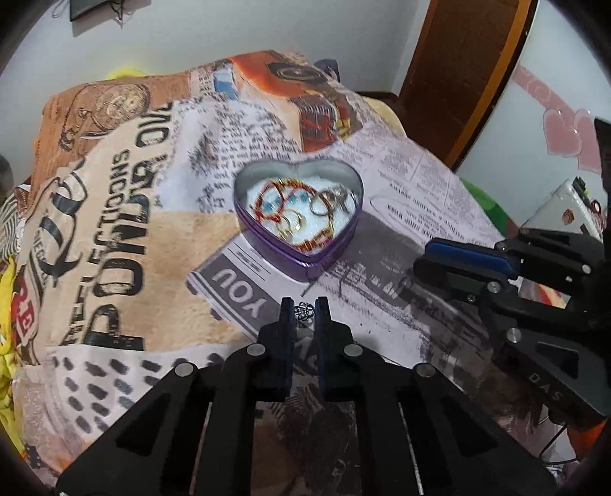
[INFO] farther target (the newspaper-print blanket at <401, 183>, the heart-shaped tin at <306, 260>): newspaper-print blanket
[INFO] the surface at <361, 292> distance from viewpoint (cm): 15
[INFO] which nearer the surface at <398, 272> or the surface at <343, 356>: surface at <343, 356>
[INFO] distant one of the surface at <359, 310>, the surface at <337, 364>: surface at <359, 310>
